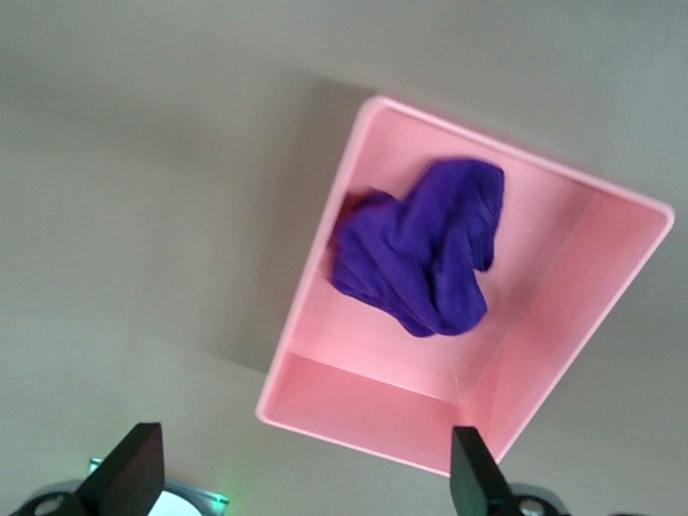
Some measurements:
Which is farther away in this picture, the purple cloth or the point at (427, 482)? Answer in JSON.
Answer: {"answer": "point at (427, 482)"}
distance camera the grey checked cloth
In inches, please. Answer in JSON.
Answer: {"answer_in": null}
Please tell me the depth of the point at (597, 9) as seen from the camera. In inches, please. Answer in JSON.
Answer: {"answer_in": 15.1}
